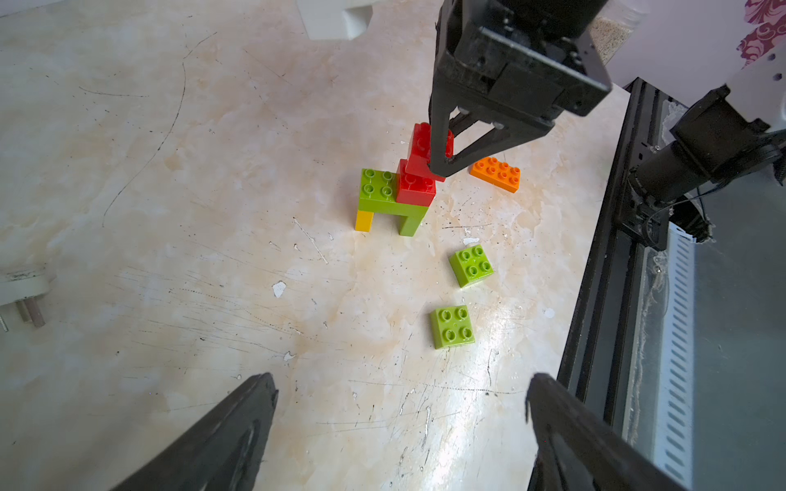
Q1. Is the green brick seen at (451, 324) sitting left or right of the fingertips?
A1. right

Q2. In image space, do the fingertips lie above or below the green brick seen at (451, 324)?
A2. below

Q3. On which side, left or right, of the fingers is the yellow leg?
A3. left

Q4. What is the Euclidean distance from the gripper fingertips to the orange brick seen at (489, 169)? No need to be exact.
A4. about 12in

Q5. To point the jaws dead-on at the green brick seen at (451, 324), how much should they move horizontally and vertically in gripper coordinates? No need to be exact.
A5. 2in to the right; 4in down

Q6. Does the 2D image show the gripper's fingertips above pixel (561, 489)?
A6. yes

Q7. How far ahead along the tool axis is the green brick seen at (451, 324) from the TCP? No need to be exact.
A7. about 5in

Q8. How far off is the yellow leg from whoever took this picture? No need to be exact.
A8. about 11in

